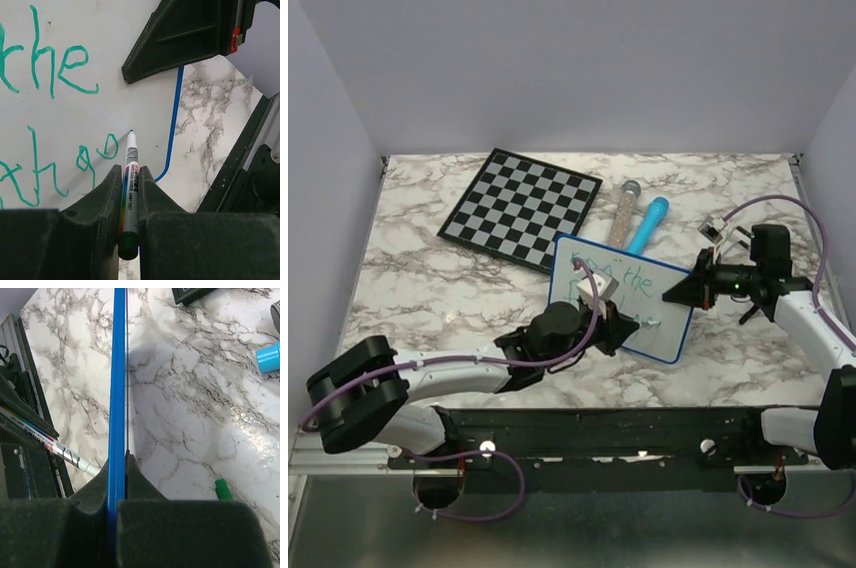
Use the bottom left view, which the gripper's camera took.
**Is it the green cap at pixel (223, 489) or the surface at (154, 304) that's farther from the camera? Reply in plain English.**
Seen from the camera, of the green cap at pixel (223, 489) and the surface at (154, 304) the further one is the surface at (154, 304).

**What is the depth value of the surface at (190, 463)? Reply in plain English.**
The surface at (190, 463) lies at roughly 0.277 m from the camera.

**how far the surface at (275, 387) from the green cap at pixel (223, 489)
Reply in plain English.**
The vector from the surface at (275, 387) to the green cap at pixel (223, 489) has a length of 0.124 m.

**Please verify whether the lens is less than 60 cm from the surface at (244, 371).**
yes

